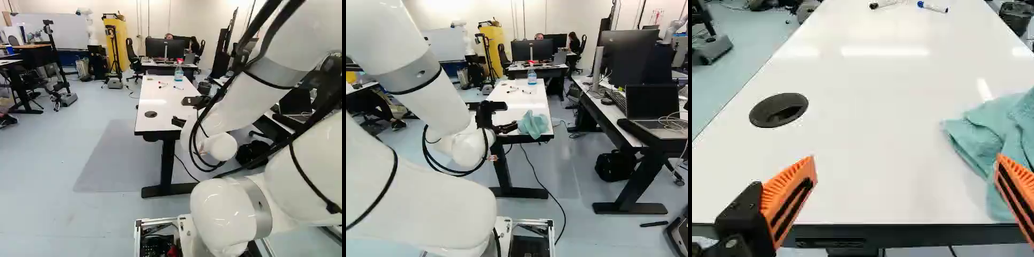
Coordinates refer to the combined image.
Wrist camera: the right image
- What's the camera depth reading for the spot at 726,71?
a) 215.8 cm
b) 108.2 cm
c) 430.6 cm
- a
- which is nearer, the spot at 758,174 or the white table at 876,64
a) the white table at 876,64
b) the spot at 758,174
- b
- Camera-to-spot at 851,110 range?
a) 34.2 cm
b) 17.0 cm
- a
